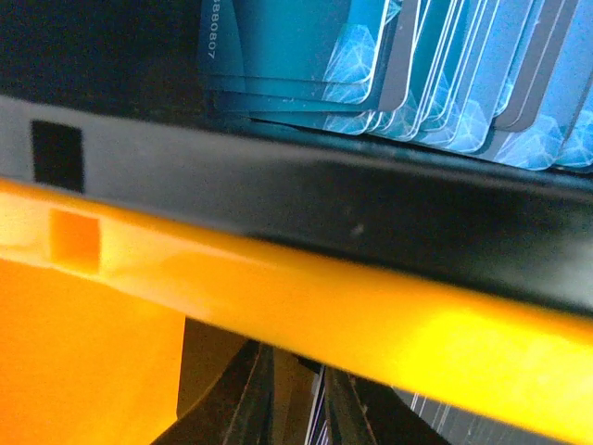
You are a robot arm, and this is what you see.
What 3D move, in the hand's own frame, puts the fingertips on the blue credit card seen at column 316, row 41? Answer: Right by 0.1 in, then up by 2.9 in, then forward by 0.5 in.
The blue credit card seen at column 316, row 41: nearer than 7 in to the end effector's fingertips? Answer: Yep.
